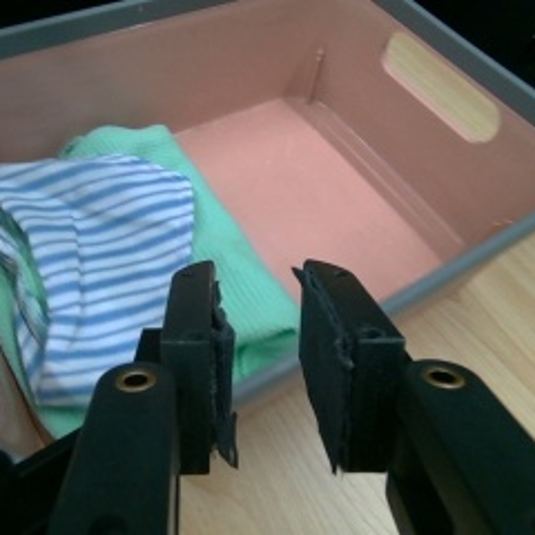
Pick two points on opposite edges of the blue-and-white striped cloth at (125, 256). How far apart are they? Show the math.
True size ≈ 8.4 cm
Endpoints: (15, 291), (190, 236)
Size in pixels = √((190 − 15)² + (291 − 236)²) = 183 px
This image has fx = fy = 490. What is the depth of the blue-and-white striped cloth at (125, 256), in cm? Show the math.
Depth = focal length × true size / size in pixels = 490 × 8.4 / 183 = 22.5 cm
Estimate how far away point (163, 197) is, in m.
0.242
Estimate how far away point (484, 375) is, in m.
0.244
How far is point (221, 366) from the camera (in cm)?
8.1
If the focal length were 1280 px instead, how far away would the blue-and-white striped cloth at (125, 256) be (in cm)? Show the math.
Depth = focal length × true size / size in pixels = 1280 × 8.4 / 183 = 58.8 cm
